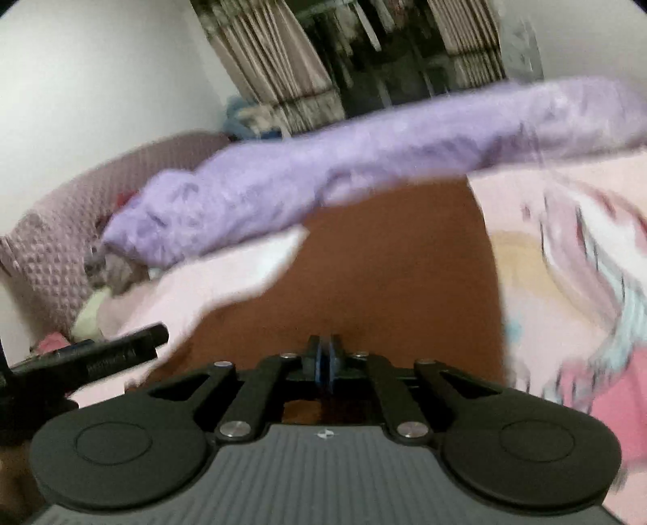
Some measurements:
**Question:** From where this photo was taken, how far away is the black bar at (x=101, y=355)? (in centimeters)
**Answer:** 15.2 cm

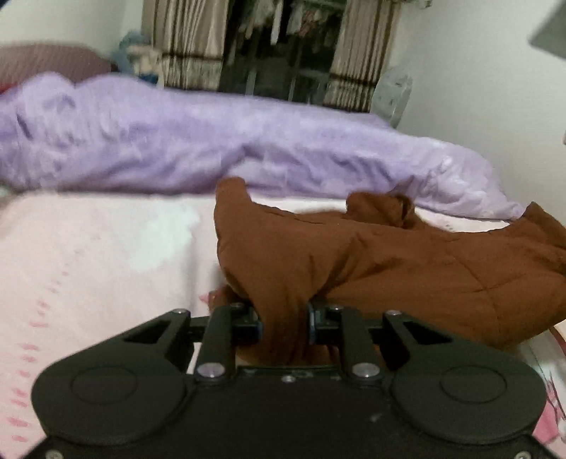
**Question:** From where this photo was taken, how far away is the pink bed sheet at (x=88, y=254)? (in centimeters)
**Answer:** 27.2 cm

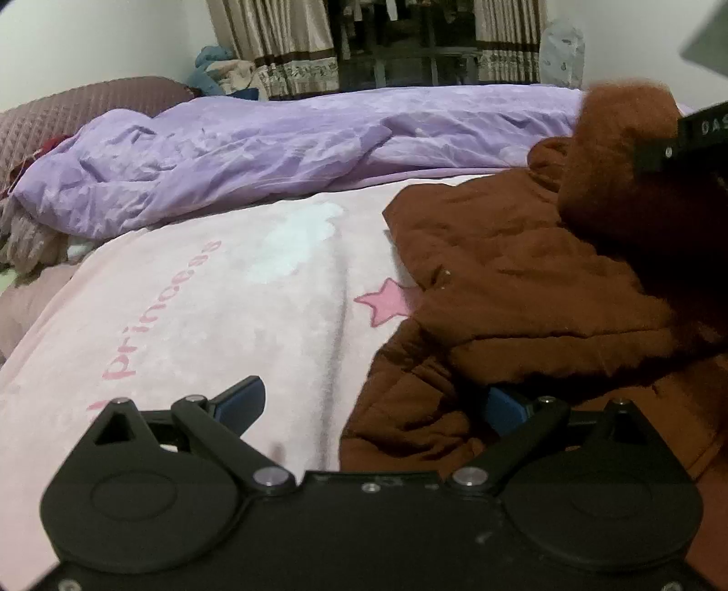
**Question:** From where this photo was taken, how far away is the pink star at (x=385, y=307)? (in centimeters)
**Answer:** 24.0 cm

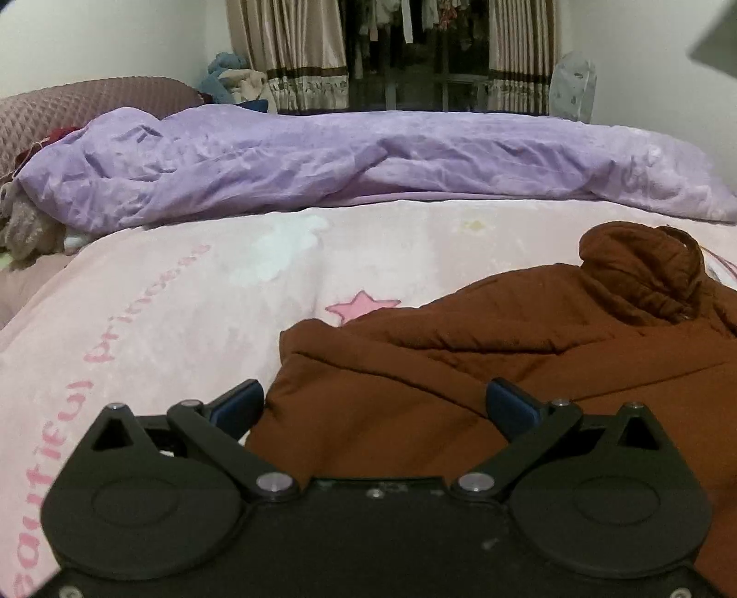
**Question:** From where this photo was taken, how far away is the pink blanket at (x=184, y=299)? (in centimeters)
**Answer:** 27.6 cm

